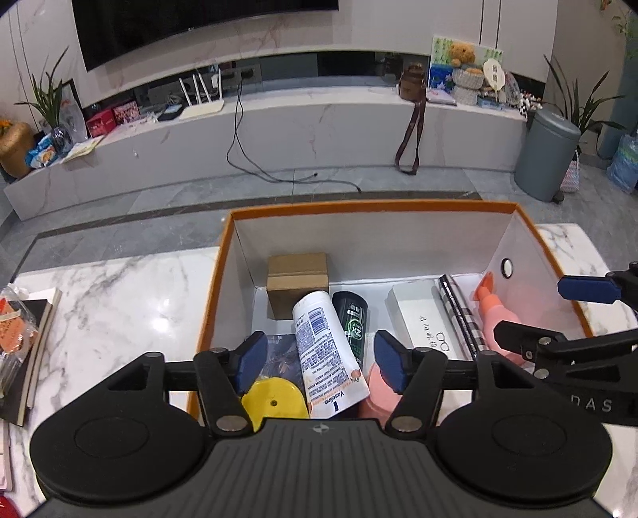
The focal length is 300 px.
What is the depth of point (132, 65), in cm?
97.3
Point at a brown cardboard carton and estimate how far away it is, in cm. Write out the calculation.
Location: (298, 275)
Endpoints: (266, 289), (328, 284)
Size in the image = √((328 − 266)² + (289 − 284)²) = 62 px
Physical size ≈ 5.6 cm
Distance = focal length × physical size / size in the image = 300 × 5.6 / 62 = 27.1 cm
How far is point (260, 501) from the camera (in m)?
0.038
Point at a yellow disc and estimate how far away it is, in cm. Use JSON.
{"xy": [273, 396], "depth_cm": 21.3}
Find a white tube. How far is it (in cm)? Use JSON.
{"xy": [335, 383], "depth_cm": 20.7}
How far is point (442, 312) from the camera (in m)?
0.273
